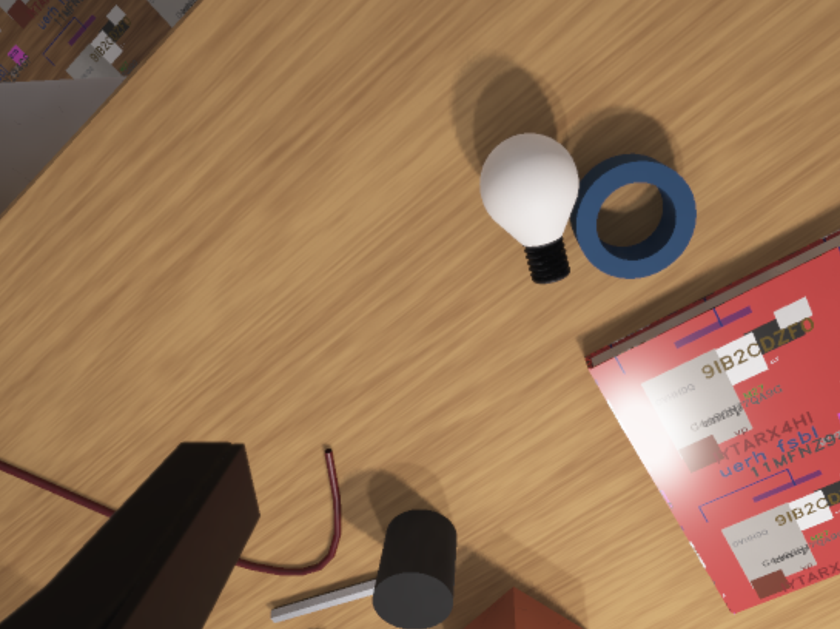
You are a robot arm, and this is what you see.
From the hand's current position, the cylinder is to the left.
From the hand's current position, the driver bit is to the left.
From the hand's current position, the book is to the right.
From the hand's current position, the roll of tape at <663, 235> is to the right.
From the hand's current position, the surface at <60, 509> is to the left.
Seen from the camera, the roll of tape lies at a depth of 243 mm.
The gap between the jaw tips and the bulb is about 140 mm.
